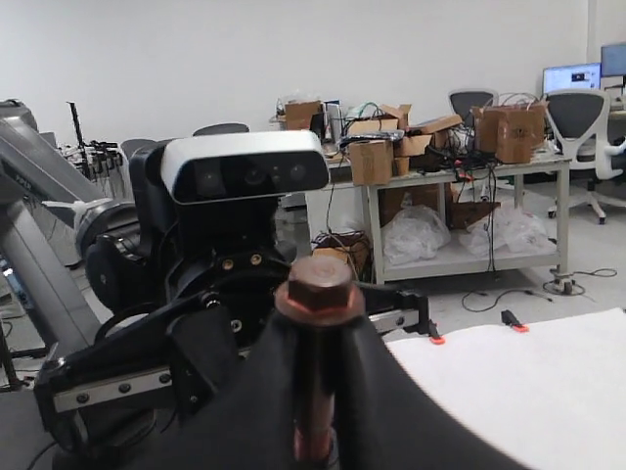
Could you estimate how far pixel <277, 186> is from the camera?
~0.6 feet
Find which of pixel <141, 337> and pixel <523, 260> lies farther from the camera.
pixel <523, 260>
From the camera, how far is pixel <567, 99>?
~9.6 feet
Pixel <318, 39> — depth?
~11.4 feet
What's the camera's distance to pixel <540, 259>?
~7.3 feet
